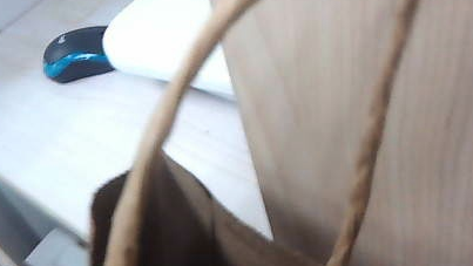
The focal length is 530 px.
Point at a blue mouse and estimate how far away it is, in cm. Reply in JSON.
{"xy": [78, 56], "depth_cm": 53.5}
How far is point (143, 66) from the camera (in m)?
0.456
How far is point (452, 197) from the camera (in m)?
0.122
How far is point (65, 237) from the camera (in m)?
0.757
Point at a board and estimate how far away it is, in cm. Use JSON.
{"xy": [431, 86], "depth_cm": 10.6}
